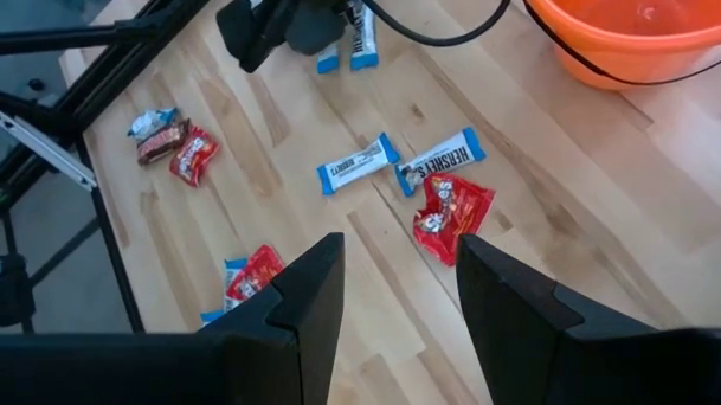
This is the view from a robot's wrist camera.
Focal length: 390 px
Query: Compute the lateral displacement of the red packet located at 450,217 from the center of the fingertips. Report lengths in millimeters.
Result: right: 60
